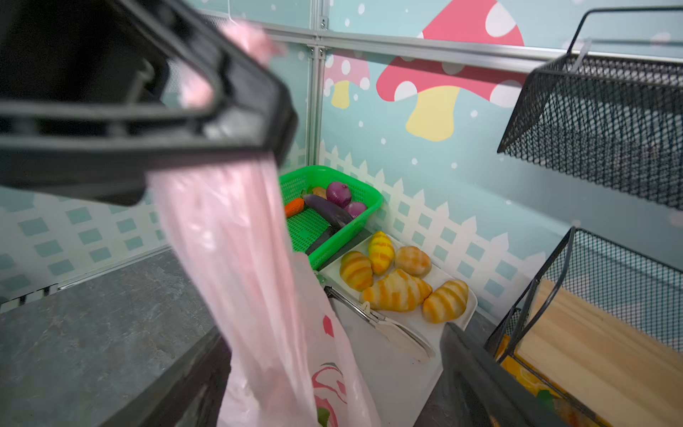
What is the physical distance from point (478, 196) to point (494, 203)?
3.0cm

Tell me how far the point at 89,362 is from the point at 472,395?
517 millimetres

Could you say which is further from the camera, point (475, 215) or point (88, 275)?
point (88, 275)

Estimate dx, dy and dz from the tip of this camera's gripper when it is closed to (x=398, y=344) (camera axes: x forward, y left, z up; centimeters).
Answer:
(31.5, -10.9, -17.6)

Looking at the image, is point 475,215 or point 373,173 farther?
point 373,173

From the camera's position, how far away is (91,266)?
0.53m

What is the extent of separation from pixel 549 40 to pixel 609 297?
0.38 metres

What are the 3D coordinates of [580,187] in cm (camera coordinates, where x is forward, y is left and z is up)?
(36.3, -37.2, 2.4)

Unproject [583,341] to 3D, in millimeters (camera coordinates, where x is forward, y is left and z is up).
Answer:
(273, -283, -147)

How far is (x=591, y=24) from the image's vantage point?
1.017 ft

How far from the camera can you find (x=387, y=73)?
1.787 feet

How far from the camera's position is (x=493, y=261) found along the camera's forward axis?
0.48m

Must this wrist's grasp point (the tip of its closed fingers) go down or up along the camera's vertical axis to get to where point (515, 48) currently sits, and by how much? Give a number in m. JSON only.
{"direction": "up", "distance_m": 0.262}

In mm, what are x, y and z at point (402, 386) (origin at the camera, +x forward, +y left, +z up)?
(364, -101, -260)

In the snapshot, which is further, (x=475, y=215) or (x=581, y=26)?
(x=475, y=215)

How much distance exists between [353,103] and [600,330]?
0.59 meters

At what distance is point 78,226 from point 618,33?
924 mm

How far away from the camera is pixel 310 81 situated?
0.69 m

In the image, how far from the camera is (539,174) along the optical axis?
394 millimetres

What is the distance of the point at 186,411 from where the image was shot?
0.08 meters

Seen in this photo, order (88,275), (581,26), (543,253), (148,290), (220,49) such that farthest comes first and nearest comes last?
(88,275) > (148,290) > (543,253) > (581,26) > (220,49)

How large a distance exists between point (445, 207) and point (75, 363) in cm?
68.2

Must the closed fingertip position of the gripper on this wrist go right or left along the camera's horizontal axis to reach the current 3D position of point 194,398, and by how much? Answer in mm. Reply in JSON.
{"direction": "left", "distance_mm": 44}

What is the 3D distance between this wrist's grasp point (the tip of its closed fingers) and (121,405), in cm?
41.2

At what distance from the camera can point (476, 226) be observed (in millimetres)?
490

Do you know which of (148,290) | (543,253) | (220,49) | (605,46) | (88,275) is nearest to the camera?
(220,49)

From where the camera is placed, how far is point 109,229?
518 mm
